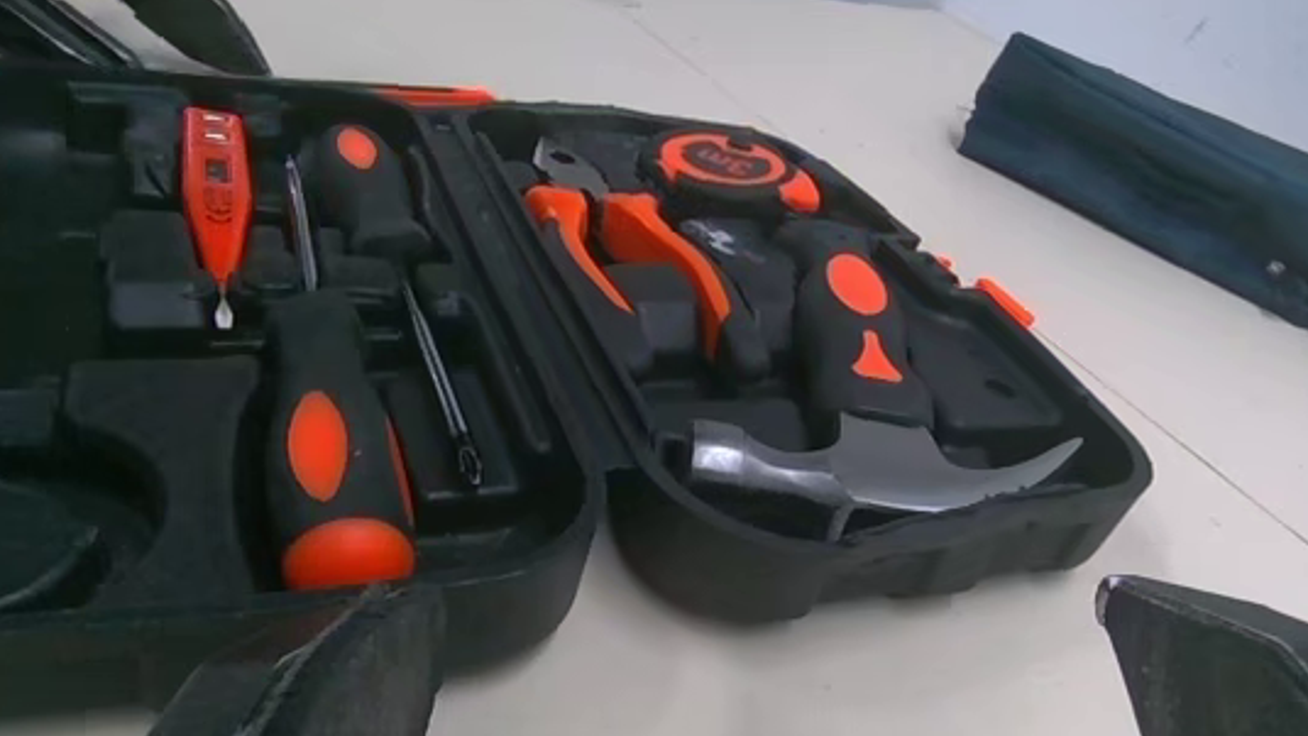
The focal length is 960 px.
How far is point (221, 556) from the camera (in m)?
0.16
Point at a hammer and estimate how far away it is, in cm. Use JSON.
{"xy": [888, 463], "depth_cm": 22.3}
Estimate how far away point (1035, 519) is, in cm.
21.5
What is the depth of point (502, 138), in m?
0.35
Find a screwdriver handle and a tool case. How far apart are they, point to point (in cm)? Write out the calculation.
Screwdriver handle: pixel (338, 500), depth ~ 17.2 cm
Tool case: pixel (101, 421), depth ~ 18.0 cm
Gap in the image plane ~ 5.1 cm
Depth gap = 18.0 - 17.2 = 0.8 cm
Straight-line distance = sqrt(gap in the image plane**2 + depth gap**2) = sqrt(5.1**2 + 0.8**2) = 5.2 cm
